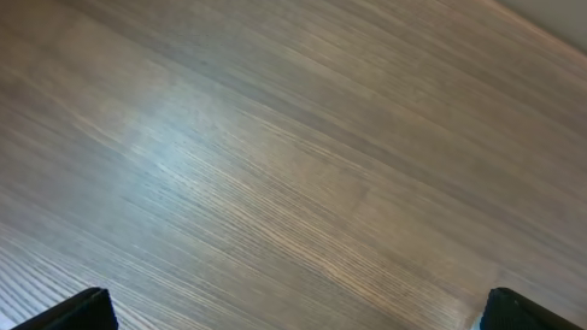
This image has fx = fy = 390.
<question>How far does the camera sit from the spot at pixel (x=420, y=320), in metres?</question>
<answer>That's 0.390 metres.</answer>
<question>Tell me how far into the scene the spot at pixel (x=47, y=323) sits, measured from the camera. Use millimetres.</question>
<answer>The camera is 74 millimetres from the spot at pixel (x=47, y=323).</answer>
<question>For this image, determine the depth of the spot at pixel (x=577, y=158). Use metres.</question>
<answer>That's 0.436 metres.</answer>
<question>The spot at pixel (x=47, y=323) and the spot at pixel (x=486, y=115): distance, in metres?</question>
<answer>Around 0.458 metres, point to point.</answer>
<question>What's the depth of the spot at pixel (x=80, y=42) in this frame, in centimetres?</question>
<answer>About 41.8 centimetres from the camera.</answer>
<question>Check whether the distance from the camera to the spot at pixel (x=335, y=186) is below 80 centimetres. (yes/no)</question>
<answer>yes</answer>
